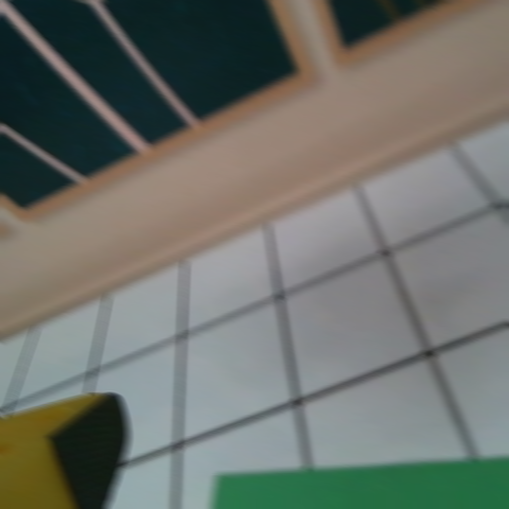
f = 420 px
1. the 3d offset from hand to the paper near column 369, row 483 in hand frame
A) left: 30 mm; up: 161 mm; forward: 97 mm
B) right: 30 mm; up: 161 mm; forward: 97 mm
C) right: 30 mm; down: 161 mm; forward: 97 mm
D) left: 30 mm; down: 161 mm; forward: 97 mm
C
